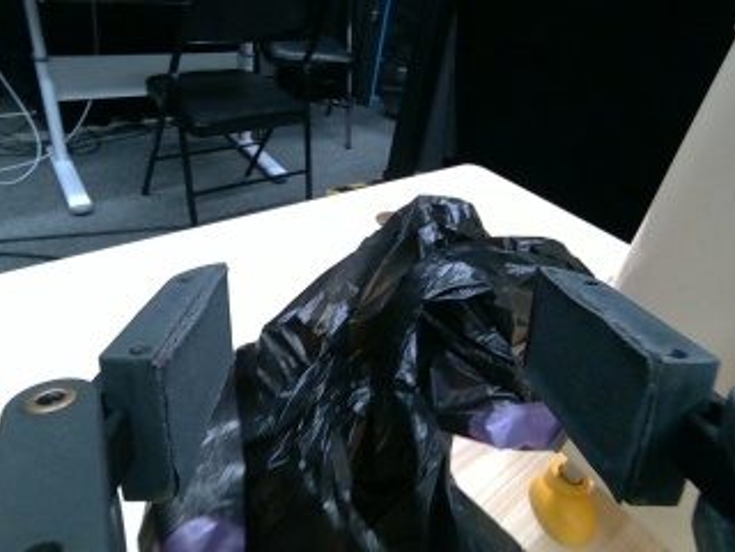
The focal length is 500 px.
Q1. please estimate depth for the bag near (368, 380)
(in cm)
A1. Roughly 13.1 centimetres from the viewpoint.

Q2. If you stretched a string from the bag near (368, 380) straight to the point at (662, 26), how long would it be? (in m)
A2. Looks like 1.372 metres.

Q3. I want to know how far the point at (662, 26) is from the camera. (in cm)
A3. It's roughly 117.0 centimetres from the lens.

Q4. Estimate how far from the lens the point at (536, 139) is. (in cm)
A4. 153.0 centimetres or so.

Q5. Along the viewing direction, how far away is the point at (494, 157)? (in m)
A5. Maybe 1.683 metres.

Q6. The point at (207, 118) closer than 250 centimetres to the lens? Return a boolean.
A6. True

